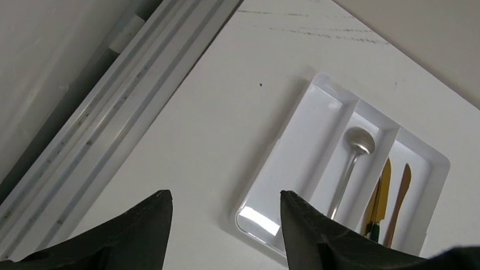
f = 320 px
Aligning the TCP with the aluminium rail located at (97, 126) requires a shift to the left.
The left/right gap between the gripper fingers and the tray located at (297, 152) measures 98 mm to the right.
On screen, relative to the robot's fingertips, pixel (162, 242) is lower.
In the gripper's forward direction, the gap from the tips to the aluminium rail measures 237 mm.
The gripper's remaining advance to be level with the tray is 230 mm.
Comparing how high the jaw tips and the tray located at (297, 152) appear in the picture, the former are lower.
